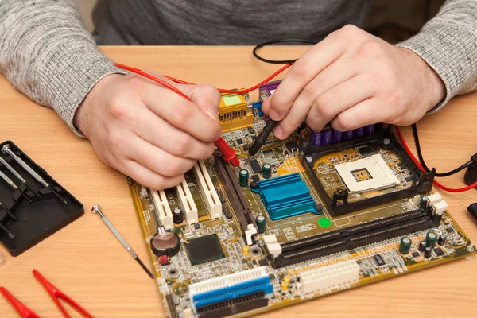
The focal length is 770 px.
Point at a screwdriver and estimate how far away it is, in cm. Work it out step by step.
Pixel: (120, 238)
Endpoints: (94, 206), (153, 278)
Size in pixels = √((153 − 94)² + (278 − 206)²) = 93 px
Real size ≈ 7.2 cm
Distance = focal length × real size ÷ size in pixels = 770 × 7.2 ÷ 93 = 59.6 cm
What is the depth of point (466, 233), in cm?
58.2
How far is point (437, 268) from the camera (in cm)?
55.8
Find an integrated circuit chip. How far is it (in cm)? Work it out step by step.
Pixel: (204, 250)
Endpoints: (187, 252), (221, 246)
Size in pixels = √((221 − 187)² + (252 − 246)²) = 35 px
Real size ≈ 2.5 cm
Distance = focal length × real size ÷ size in pixels = 770 × 2.5 ÷ 35 = 55.0 cm
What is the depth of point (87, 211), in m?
0.59
